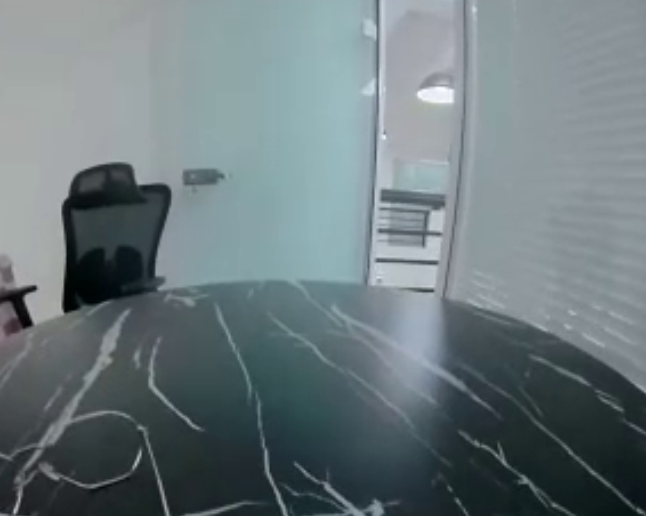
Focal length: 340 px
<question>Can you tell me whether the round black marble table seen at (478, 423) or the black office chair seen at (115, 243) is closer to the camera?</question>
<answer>the round black marble table</answer>
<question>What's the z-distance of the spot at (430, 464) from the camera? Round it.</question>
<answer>~0.2 m</answer>
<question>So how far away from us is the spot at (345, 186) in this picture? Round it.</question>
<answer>~1.8 m</answer>
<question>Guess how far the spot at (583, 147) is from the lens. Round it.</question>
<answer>~0.5 m</answer>
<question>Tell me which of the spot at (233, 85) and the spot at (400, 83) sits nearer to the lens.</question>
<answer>the spot at (233, 85)</answer>
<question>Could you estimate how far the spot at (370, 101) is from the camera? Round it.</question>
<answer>~1.7 m</answer>
